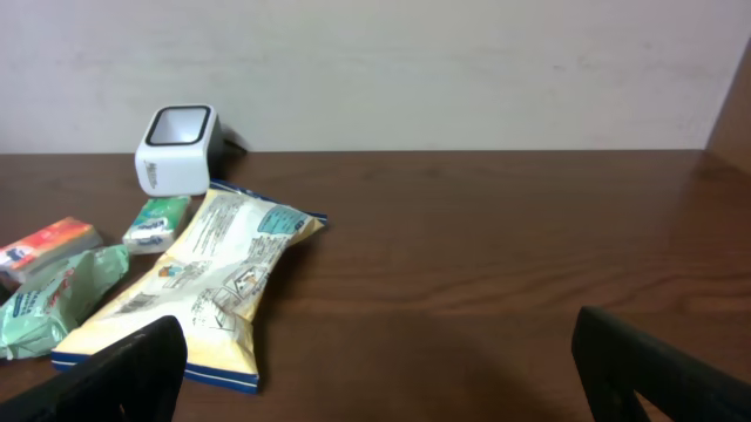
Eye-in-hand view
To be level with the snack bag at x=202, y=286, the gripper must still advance 0.163 metres.
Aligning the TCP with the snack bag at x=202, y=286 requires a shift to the left.
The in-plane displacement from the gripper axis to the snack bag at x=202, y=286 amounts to 0.129 metres to the left and 0.101 metres down.
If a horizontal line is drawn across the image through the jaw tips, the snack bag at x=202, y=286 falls above it.
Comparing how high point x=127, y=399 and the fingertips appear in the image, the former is lower.
